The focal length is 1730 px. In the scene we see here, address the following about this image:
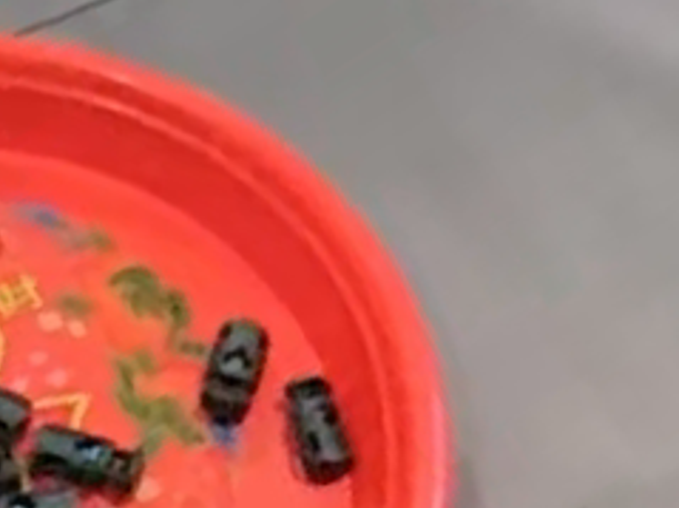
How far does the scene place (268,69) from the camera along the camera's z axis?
53.0 centimetres

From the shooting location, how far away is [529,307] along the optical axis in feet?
1.595

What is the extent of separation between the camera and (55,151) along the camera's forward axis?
0.496m

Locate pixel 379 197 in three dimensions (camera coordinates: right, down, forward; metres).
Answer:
(0.011, -0.016, 0.504)

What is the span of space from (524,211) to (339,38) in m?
0.079

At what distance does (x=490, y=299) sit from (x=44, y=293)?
0.123 meters

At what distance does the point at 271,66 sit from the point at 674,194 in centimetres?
12.3

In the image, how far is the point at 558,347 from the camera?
1.573ft

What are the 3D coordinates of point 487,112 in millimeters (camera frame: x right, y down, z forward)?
(43, -41, 520)

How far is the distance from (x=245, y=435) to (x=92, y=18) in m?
0.158

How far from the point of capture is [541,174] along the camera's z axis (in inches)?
20.11

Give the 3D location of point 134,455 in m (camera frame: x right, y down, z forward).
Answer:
(-0.051, 0.051, 0.432)

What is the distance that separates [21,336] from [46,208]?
0.045m

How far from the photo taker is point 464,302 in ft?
1.586

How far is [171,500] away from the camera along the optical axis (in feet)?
1.404

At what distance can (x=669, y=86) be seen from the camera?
0.536 meters

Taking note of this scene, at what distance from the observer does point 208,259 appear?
0.478 meters
